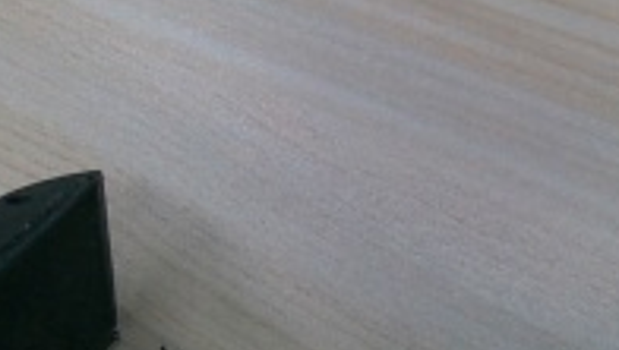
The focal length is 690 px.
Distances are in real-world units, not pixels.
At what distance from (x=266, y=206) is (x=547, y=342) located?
45 millimetres

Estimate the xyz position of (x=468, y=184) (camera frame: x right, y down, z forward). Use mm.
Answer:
(25, 1, 104)

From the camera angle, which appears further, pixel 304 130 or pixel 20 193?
pixel 304 130

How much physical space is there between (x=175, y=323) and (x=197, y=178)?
22mm

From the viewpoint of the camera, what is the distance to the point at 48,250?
0.233 feet

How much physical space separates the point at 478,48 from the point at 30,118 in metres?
0.075

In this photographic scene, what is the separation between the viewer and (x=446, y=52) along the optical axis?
0.114 m

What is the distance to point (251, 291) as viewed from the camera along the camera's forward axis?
0.101 meters

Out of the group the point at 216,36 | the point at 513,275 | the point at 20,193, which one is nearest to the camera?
the point at 20,193

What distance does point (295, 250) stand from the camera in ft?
0.336

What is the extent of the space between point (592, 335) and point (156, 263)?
0.063 meters

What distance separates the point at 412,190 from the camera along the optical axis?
104 mm

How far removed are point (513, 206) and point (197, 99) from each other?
5.4 centimetres

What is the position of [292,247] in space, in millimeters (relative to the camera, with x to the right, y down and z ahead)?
(-2, 11, 103)

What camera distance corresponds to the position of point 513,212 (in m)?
0.101

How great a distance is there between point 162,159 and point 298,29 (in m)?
0.032

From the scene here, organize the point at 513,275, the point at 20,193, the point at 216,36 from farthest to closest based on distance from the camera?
the point at 216,36
the point at 513,275
the point at 20,193

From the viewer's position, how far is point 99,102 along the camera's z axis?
116 millimetres

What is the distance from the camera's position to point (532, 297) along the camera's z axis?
0.096 meters

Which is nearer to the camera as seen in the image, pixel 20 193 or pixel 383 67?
pixel 20 193

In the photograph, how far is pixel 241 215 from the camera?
0.106 meters

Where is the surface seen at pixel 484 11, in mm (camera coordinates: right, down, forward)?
(31, -29, 117)
